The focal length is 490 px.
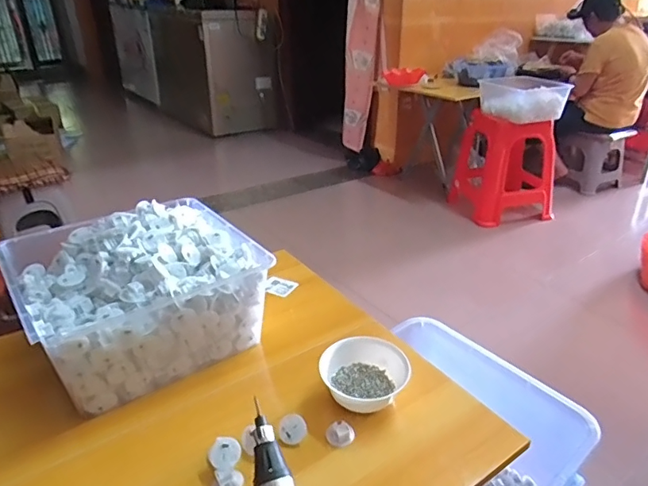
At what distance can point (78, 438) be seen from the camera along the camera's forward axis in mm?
637

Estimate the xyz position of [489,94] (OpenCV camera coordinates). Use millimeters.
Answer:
(659, -593, 1929)

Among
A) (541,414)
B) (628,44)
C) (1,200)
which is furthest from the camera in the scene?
(628,44)

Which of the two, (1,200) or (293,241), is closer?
(1,200)

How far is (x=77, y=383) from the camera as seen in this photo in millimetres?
596

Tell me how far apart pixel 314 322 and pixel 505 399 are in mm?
514

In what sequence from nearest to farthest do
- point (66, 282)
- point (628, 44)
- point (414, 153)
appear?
1. point (66, 282)
2. point (628, 44)
3. point (414, 153)

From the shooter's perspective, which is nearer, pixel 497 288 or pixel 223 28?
pixel 497 288

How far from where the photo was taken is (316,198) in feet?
8.295

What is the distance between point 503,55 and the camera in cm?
242.0

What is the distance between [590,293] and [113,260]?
1.558 meters

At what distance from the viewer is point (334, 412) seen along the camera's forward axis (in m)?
0.638

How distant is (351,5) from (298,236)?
1112mm

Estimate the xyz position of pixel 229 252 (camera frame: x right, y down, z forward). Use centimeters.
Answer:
(-14.0, 1.4, 75.0)

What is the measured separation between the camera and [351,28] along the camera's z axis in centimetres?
236.7

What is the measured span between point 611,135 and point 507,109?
66.1 cm

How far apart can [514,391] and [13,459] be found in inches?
34.21

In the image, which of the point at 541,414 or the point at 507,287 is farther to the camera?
the point at 507,287

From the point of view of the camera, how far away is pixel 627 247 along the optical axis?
6.208ft

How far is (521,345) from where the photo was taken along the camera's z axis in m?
1.707

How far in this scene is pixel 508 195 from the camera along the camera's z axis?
198.3cm

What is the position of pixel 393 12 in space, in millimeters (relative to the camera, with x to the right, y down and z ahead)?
(321, -1061, 2256)

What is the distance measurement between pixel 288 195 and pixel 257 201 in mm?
162
